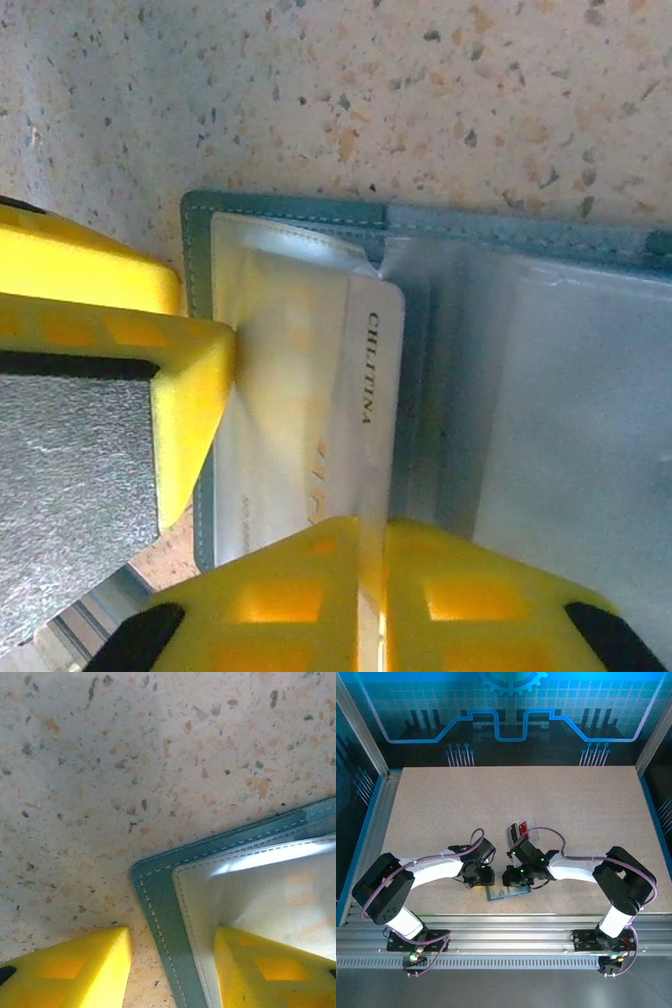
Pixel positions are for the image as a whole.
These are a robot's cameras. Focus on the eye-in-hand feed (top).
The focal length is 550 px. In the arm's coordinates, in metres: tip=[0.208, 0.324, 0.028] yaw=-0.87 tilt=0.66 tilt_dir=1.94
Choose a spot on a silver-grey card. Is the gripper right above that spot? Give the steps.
Silver-grey card: pixel (371, 398)
Spot straight below the gripper: (425, 499)
Error right in the image ≈ -0.005 m
Error up in the image ≈ 0.024 m
Image right, in the arm's axes = (cos(yaw), sin(yaw)) = (cos(-0.87), sin(-0.87)) = (0.645, -0.764)
Image up, in the arm's axes = (-sin(yaw), cos(yaw)) = (0.764, 0.645)
Move = error right × image right + error up × image up = -0.005 × (0.645, -0.764) + 0.024 × (0.764, 0.645) = (0.015, 0.019) m
Goal = tip + move = (0.208, 0.324) + (0.015, 0.019) = (0.223, 0.343) m
Length of the move = √(0.015² + 0.019²) = 0.024 m
Lined up (within 0.02 m)? 0.024 ≥ 0.02, so no
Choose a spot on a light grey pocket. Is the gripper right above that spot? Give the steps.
Light grey pocket: pixel (280, 365)
Spot straight below the gripper: (425, 499)
Error right in the image ≈ -0.032 m
Error up in the image ≈ 0.024 m
Image right, in the arm's axes = (cos(yaw), sin(yaw)) = (cos(-0.87), sin(-0.87)) = (0.645, -0.764)
Image up, in the arm's axes = (-sin(yaw), cos(yaw)) = (0.764, 0.645)
Move = error right × image right + error up × image up = -0.032 × (0.645, -0.764) + 0.024 × (0.764, 0.645) = (-0.002, 0.040) m
Goal = tip + move = (0.208, 0.324) + (-0.002, 0.040) = (0.206, 0.364) m
Length of the move = √((-0.002)² + 0.040²) = 0.040 m
Lined up (within 0.02 m)? 0.040 ≥ 0.02, so no
